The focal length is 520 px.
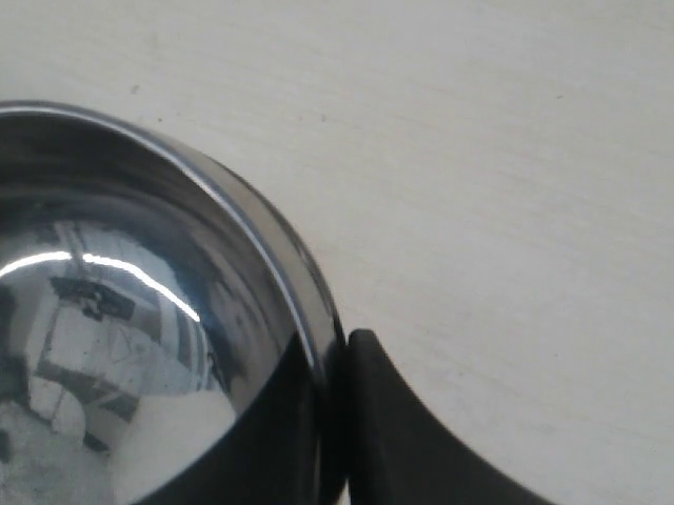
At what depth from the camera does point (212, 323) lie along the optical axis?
14.0 centimetres

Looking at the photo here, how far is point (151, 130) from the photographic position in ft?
0.672

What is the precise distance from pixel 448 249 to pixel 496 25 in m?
0.079

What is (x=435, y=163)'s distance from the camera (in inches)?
7.12

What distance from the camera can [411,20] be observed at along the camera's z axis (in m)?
0.186

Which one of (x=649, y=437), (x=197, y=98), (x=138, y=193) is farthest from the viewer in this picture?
(x=197, y=98)

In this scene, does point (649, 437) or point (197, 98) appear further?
point (197, 98)

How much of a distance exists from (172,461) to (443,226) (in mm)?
109

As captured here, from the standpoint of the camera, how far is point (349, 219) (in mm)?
186

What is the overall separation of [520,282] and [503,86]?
2.62 inches

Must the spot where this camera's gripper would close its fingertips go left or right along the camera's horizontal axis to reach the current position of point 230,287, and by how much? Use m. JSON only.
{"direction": "left", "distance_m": 0.028}

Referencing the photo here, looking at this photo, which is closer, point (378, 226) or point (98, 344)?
point (98, 344)

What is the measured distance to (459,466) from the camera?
0.068m

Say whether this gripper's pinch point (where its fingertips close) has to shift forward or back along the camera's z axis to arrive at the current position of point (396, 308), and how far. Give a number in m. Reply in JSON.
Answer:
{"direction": "forward", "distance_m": 0.060}

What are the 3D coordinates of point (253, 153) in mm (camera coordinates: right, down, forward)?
(-31, -29, 195)

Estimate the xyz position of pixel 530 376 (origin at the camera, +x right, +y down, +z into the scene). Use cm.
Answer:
(6.3, 4.7, 17.0)

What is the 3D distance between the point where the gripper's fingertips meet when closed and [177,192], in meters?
0.059

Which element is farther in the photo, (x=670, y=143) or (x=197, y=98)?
(x=197, y=98)

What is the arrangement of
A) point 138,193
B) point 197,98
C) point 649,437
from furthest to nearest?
point 197,98 > point 649,437 > point 138,193

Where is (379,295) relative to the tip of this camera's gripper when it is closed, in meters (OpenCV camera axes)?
(0.016, -0.009, 0.062)

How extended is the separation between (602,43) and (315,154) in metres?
0.102

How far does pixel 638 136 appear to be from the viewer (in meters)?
0.168

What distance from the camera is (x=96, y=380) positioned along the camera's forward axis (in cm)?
13.9

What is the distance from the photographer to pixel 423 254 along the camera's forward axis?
0.179m

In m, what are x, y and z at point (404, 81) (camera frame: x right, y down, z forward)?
(0.025, -0.053, 0.185)

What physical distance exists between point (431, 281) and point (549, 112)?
69 mm

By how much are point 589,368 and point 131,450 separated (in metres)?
0.138
